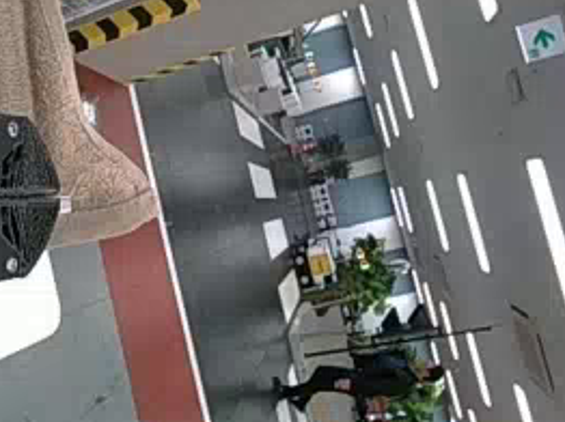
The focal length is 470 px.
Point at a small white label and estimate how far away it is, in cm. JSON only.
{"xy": [544, 41], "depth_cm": 267.7}
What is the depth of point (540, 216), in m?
3.850
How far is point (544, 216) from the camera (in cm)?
365.5
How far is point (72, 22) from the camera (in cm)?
235.9
